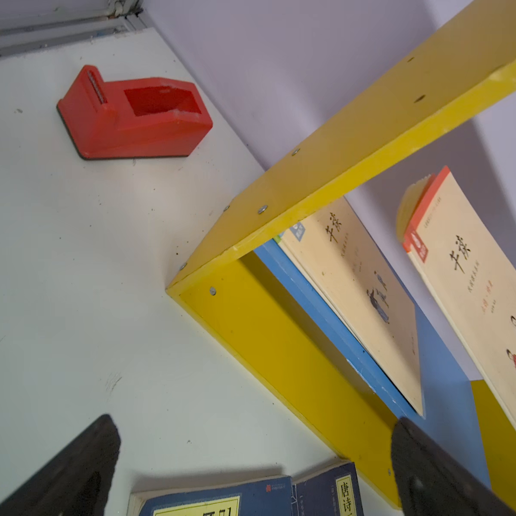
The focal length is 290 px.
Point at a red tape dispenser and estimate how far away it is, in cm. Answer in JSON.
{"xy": [142, 117], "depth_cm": 30.3}
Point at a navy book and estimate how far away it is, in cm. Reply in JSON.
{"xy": [262, 497], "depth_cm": 30.8}
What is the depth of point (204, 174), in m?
0.427
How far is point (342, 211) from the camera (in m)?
0.346
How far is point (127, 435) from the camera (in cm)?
24.9
